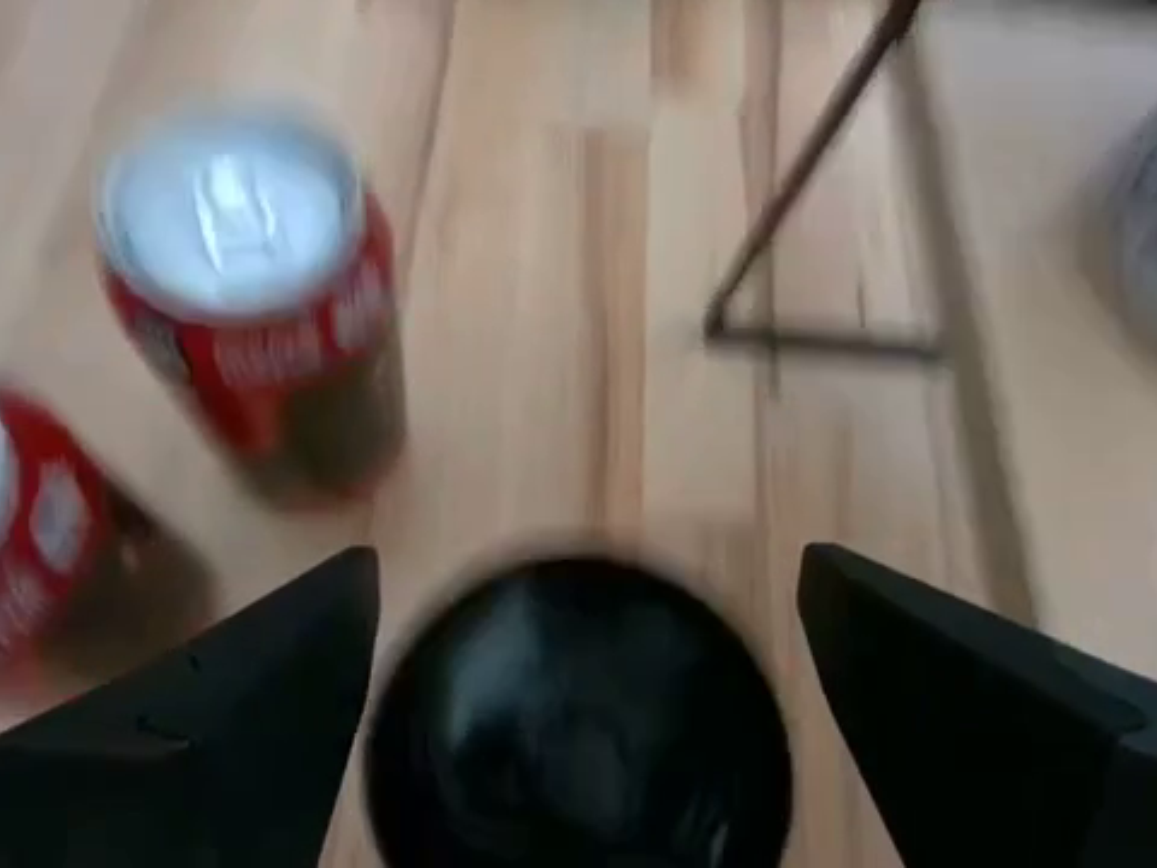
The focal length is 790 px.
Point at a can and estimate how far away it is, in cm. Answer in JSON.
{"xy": [244, 230], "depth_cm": 16.6}
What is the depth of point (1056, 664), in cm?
7.0
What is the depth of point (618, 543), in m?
0.275
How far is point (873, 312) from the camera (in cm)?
32.5
